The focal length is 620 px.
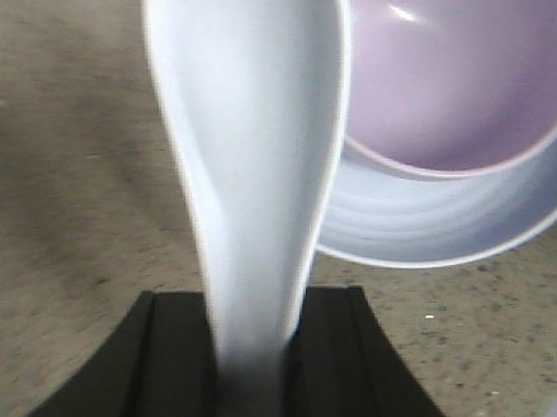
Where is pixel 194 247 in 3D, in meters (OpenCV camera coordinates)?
(-0.042, 0.020, 0.312)

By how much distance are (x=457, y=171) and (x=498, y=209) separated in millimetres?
58

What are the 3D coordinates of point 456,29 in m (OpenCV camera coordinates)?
(0.095, -0.096, 0.336)

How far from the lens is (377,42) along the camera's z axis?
339 mm

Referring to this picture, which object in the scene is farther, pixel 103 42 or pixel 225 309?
pixel 103 42

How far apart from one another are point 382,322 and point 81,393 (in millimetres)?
243

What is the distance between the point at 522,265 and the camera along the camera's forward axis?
324mm

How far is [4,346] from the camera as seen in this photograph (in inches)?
11.56

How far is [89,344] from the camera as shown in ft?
0.973

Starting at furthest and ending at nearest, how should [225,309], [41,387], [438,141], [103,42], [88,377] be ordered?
[103,42]
[438,141]
[41,387]
[225,309]
[88,377]

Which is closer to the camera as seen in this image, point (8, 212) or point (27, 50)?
point (8, 212)

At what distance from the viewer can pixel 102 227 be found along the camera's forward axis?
0.312 metres

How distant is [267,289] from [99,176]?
0.233 m

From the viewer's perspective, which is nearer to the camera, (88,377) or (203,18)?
(88,377)

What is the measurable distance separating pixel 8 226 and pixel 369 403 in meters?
0.270

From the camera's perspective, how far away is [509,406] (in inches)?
11.99

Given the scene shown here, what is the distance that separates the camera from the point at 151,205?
0.317m

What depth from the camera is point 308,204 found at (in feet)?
0.357

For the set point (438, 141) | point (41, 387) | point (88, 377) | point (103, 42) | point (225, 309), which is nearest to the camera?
point (88, 377)

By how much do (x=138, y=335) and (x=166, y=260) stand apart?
216 millimetres

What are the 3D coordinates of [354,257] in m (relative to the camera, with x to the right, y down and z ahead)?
(0.034, 0.022, 0.285)

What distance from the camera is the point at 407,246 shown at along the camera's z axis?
29.8 cm

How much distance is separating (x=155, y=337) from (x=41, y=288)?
22.6cm
